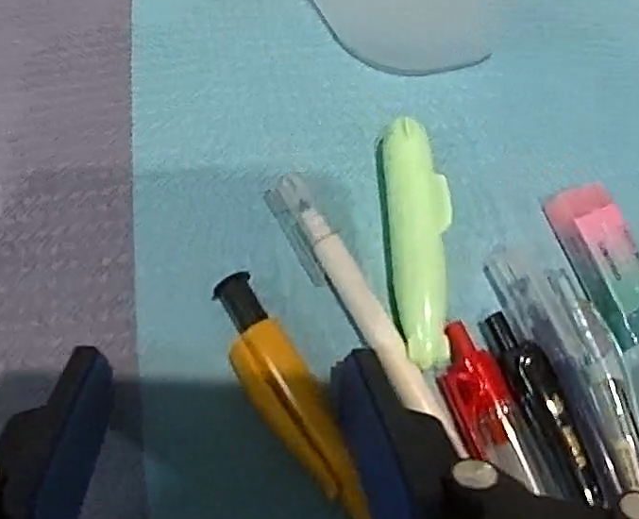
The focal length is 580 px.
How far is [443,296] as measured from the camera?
13.7 centimetres

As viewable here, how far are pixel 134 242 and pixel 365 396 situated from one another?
0.231ft

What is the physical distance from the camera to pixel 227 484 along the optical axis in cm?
11.7

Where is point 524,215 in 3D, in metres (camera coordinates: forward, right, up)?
(0.161, 0.060, 0.012)

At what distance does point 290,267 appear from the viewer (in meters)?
0.142

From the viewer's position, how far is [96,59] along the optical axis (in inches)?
6.27

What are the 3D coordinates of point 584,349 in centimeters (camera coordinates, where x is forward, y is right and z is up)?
(13.9, 7.0, -2.4)

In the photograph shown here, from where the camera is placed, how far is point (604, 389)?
13.3 centimetres

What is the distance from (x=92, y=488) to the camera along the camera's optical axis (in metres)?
0.111

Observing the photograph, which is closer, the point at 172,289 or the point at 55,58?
the point at 172,289

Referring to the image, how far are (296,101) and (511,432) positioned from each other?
0.108m

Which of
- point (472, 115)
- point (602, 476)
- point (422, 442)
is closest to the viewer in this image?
point (422, 442)

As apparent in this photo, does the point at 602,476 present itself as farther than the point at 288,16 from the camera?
No

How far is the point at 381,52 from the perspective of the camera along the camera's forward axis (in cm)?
17.1

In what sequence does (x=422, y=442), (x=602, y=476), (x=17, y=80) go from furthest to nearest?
(x=17, y=80) → (x=602, y=476) → (x=422, y=442)

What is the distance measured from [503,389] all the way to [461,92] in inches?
3.79

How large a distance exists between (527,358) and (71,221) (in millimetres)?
117

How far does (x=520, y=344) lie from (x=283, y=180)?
0.243 feet

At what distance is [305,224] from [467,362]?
52 mm

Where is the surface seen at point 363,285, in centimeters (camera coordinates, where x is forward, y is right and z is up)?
(13.7, 1.1, -0.6)

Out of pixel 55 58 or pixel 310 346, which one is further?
pixel 55 58

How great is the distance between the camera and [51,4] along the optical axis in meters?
0.166

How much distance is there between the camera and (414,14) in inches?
6.12
